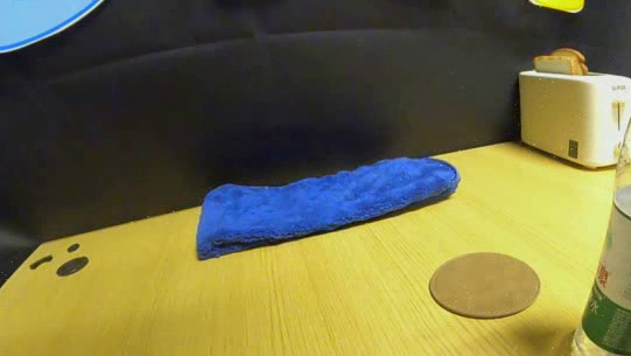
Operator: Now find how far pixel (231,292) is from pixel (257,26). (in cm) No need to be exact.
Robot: 37 cm.
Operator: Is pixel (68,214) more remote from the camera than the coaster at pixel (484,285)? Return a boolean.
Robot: True
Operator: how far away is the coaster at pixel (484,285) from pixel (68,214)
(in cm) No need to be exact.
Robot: 60 cm.
